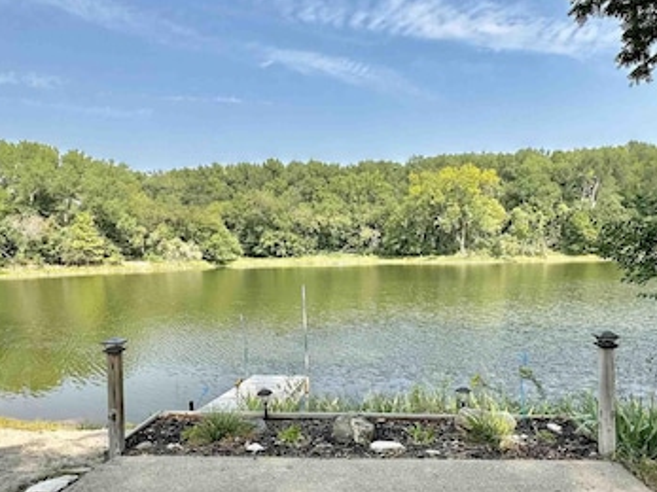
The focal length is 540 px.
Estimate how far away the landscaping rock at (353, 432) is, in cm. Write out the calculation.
Edge pixels: (331, 430), (375, 430)
Actual size: about 35.6 cm
Apparent size = 375 - 331 = 44 px
Distance from the camera = focal length * actual size / apparent size = 540 * 35.6 / 44 = 436.9 cm
